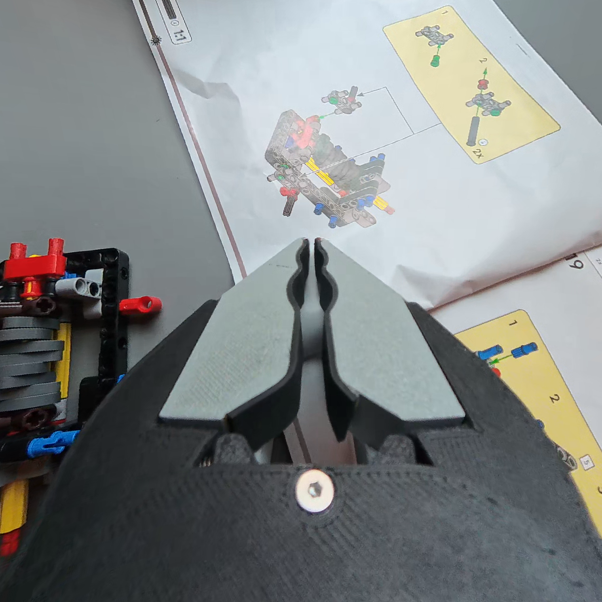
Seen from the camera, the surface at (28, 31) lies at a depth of 18.9 centimeters.
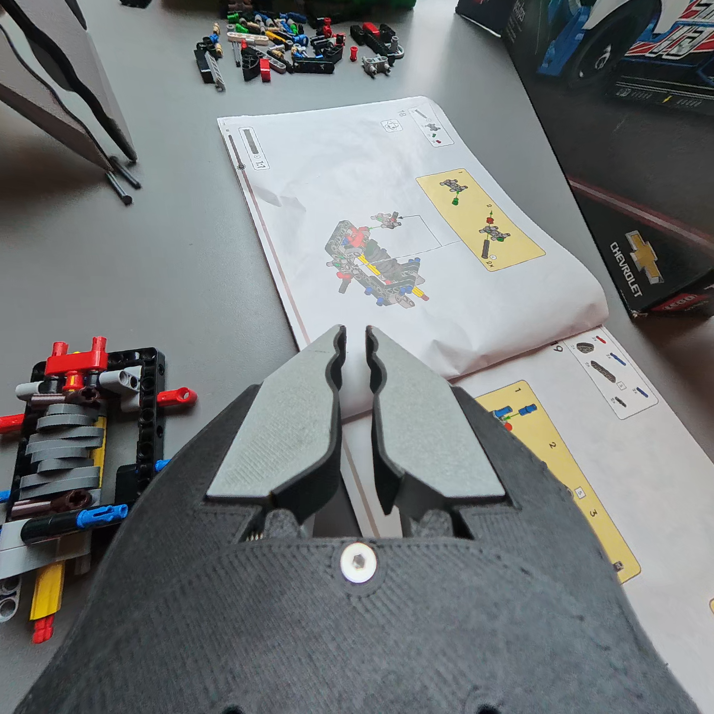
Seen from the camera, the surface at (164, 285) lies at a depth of 18.2 centimeters.
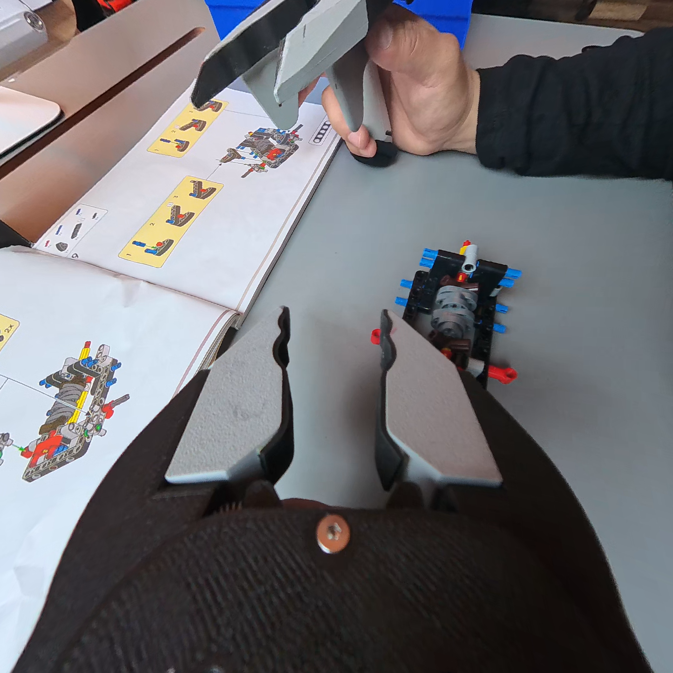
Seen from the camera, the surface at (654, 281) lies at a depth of 20.0 centimeters.
